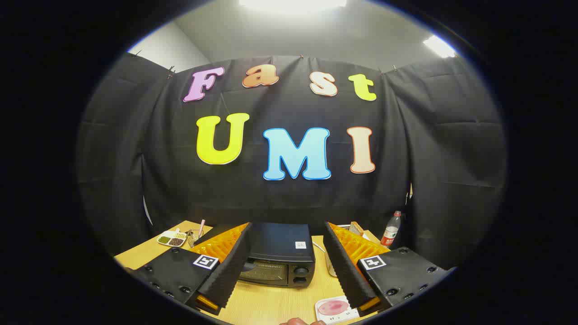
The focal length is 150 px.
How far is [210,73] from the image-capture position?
69.2 centimetres

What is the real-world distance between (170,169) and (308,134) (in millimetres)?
849

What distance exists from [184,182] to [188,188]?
0.155 feet

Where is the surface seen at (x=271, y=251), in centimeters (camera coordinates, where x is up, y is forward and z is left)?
(-25.2, 30.2, 5.4)

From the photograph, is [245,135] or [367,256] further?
[245,135]

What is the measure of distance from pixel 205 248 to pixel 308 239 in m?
0.37

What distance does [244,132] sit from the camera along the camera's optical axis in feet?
2.34

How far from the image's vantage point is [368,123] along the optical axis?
2.479ft

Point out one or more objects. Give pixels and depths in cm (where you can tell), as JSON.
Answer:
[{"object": "light wooden table", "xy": [266, 302]}, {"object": "pink stick", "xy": [202, 225], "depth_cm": 48.6}, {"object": "black boxy toaster oven", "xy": [280, 255], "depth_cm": 28.9}]

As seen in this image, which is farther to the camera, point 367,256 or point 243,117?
point 243,117

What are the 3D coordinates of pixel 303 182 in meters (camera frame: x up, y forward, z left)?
(-0.103, 0.730, -0.053)

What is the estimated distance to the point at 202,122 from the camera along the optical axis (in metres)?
0.68

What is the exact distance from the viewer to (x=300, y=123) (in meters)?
0.74

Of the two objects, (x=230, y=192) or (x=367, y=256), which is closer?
(x=367, y=256)

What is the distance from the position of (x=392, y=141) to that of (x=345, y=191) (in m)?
0.46

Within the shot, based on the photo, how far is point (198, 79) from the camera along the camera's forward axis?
67.8cm

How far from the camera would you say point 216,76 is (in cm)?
70.2

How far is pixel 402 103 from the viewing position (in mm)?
691
